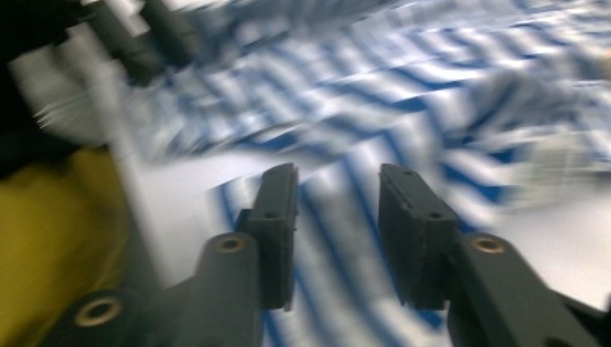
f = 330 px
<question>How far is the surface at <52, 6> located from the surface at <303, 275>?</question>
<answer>16.7 centimetres</answer>
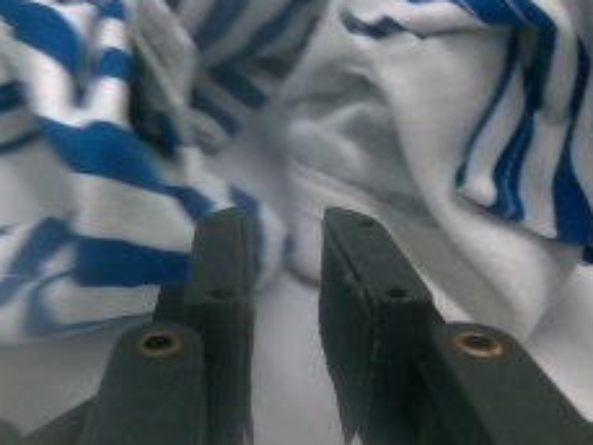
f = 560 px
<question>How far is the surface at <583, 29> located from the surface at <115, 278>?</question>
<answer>9.7 centimetres</answer>
